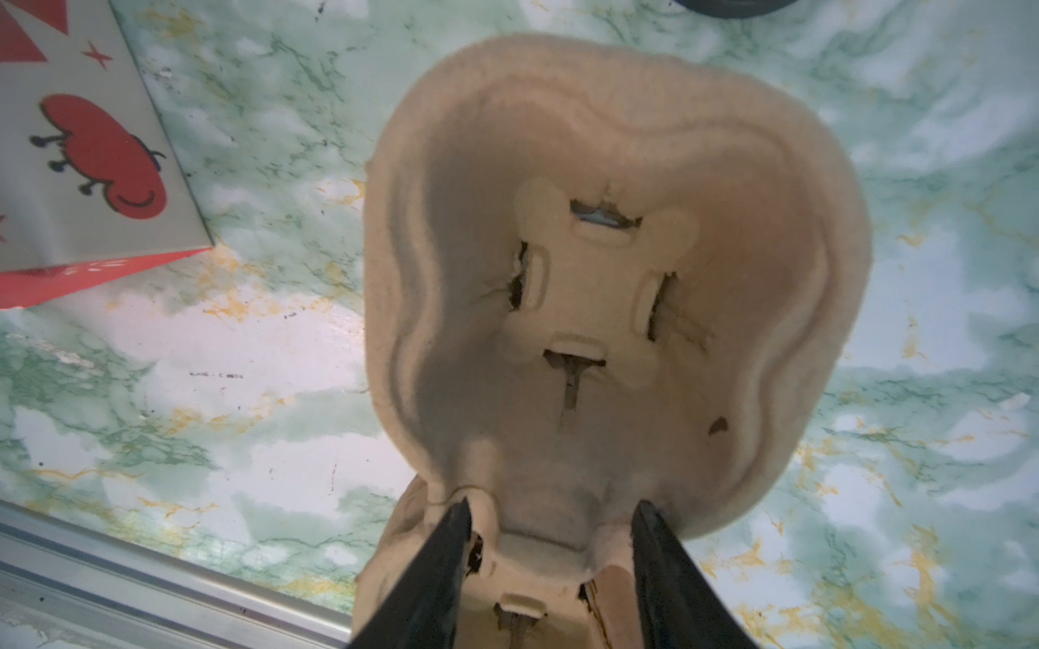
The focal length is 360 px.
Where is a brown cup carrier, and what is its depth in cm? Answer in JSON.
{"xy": [618, 224], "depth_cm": 11.1}
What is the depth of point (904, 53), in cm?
12.4
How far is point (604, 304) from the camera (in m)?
0.119
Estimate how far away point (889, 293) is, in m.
0.144
